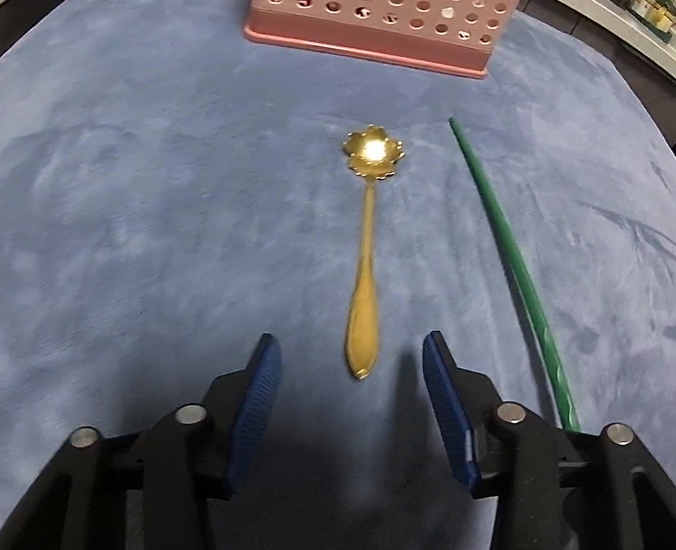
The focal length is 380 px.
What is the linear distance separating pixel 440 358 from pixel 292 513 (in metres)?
0.07

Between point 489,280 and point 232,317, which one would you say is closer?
point 232,317

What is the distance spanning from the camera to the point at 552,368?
0.474 feet

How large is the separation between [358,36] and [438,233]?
0.15 meters

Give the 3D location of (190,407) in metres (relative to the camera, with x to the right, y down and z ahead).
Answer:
(-0.034, 0.032, 0.081)

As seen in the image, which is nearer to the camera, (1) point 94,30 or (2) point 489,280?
(2) point 489,280

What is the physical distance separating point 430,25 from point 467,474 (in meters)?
0.25

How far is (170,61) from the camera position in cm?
19.5

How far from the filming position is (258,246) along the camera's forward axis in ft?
0.49

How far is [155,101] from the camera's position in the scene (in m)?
0.18

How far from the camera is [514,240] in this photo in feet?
0.59

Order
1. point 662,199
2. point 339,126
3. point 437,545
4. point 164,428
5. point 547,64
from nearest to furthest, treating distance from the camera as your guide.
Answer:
point 164,428 → point 437,545 → point 339,126 → point 662,199 → point 547,64

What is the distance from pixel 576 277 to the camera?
0.583 feet

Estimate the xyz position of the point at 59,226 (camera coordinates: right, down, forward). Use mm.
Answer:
(-123, -18, 135)

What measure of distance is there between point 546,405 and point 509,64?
0.946ft

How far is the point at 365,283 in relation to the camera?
0.15 metres

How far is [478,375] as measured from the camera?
0.313 ft

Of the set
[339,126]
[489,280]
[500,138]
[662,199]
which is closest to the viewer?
[489,280]

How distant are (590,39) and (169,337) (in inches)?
34.33

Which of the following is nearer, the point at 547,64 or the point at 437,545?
the point at 437,545

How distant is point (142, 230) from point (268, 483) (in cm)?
10.9

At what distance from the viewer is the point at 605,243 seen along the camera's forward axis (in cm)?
19.6

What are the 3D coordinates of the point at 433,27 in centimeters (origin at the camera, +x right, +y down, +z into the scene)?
(6.4, -16.4, 21.0)
